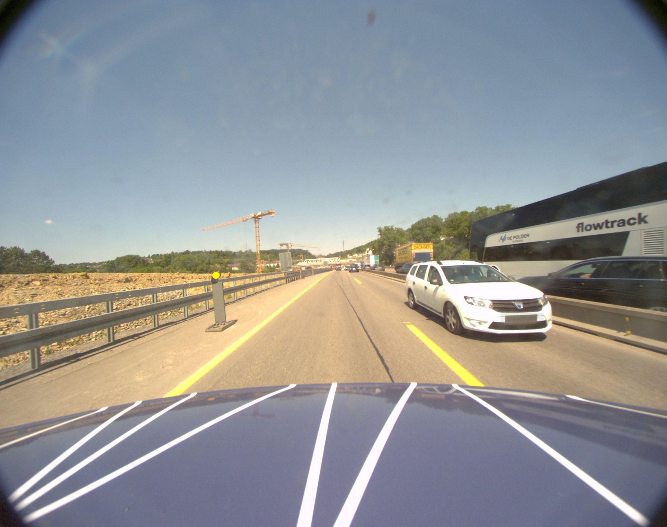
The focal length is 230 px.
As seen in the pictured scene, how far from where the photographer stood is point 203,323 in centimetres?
748

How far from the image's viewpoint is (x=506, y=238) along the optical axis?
11.8 m

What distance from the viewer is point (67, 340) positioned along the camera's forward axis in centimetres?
423

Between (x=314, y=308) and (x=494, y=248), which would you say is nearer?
(x=314, y=308)

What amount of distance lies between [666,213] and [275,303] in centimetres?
1248

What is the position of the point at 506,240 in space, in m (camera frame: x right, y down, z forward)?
(8.64, -1.30, 11.78)

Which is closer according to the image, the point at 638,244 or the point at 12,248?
the point at 638,244

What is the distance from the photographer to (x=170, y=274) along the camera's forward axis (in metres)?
19.0

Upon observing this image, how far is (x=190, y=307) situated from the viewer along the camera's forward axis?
25.2 ft

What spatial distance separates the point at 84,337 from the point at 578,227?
14.2 metres

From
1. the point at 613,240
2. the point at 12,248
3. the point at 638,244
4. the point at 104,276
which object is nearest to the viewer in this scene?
the point at 638,244

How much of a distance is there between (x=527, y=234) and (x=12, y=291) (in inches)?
829

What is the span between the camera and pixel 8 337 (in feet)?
24.4

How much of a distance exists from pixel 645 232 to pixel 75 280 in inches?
906

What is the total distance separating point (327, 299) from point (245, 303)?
12.9ft

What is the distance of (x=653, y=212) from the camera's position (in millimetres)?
6312

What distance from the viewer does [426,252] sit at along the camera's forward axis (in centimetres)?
2727

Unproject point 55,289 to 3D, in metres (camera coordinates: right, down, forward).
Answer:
(-12.17, 1.03, 10.22)

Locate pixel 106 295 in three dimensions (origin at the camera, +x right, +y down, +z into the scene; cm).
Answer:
(-1146, 147, 1178)

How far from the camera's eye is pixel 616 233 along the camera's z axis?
7.14 metres

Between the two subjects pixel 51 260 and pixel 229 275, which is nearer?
pixel 229 275

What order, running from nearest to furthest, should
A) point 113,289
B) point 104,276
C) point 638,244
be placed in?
point 638,244, point 113,289, point 104,276

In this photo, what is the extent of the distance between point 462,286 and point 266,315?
20.3 ft
